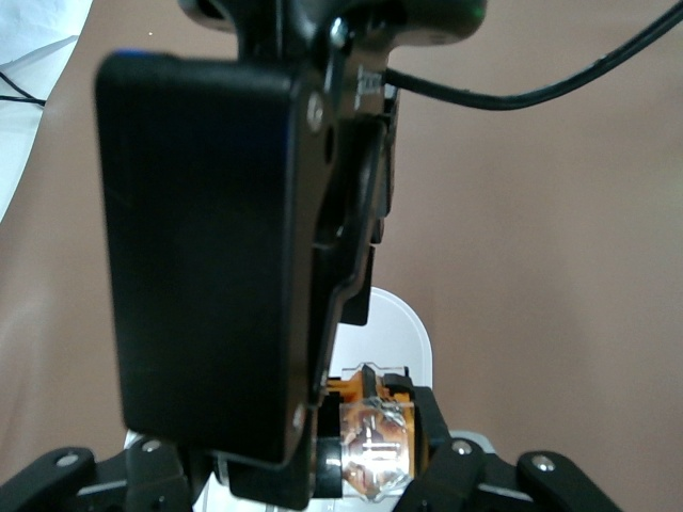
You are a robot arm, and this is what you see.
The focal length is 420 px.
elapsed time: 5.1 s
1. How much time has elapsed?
5.1 seconds have elapsed.
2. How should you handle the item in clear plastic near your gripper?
Hold it gently but securely so the clear plastic doesn't get crushed.
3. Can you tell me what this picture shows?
A black robot gripper is seen from above, with an orange item in clear plastic near its jaws, a white round-edged object beneath, and a plain brownish surface around it.
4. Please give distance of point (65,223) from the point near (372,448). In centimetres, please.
57.7
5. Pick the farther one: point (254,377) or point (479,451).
point (479,451)
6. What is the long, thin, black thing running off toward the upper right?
It is a black cable.
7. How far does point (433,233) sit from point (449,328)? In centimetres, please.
12.3
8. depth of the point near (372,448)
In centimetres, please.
13.5
